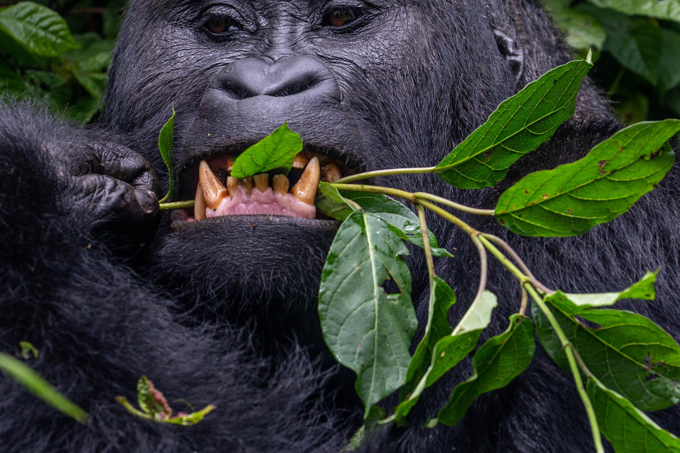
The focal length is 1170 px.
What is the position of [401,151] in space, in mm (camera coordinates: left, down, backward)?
(-159, -195, -3035)

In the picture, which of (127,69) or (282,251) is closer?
(282,251)

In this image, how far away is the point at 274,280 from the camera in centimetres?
278

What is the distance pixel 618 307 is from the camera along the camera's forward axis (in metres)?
2.62

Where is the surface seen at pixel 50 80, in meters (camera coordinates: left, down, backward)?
(1.04, -0.52, -4.14)

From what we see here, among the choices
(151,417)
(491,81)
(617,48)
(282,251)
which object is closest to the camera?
(151,417)

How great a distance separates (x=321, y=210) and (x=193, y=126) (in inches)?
17.1

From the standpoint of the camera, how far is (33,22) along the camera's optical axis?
3863 mm

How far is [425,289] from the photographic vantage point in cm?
288

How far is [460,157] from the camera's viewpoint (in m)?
2.36

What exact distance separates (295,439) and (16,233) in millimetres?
746

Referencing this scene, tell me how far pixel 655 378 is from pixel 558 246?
656 mm

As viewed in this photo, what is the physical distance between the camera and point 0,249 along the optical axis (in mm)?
2459

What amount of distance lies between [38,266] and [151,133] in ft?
2.69

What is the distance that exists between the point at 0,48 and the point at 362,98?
1617 mm

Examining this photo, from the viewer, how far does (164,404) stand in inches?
90.4

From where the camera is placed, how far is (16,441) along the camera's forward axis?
2255mm

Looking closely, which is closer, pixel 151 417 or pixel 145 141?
pixel 151 417

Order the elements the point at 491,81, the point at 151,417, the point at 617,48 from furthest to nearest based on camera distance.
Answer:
the point at 617,48 > the point at 491,81 > the point at 151,417

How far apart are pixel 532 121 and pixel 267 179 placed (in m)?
0.80

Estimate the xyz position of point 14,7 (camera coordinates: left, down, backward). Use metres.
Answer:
(1.09, -0.73, -3.85)

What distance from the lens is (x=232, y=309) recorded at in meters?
2.95

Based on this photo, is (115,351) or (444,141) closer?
(115,351)
